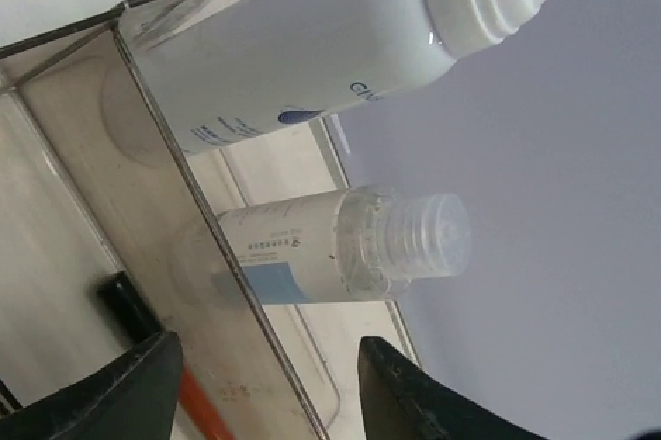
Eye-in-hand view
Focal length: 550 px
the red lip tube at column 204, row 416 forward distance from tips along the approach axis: 0.8 inches.
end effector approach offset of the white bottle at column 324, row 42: 2.6 inches.
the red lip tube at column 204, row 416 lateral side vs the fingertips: Left.
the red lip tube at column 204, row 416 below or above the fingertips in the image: Below.
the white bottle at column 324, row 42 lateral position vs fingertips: Right 0.6 inches.
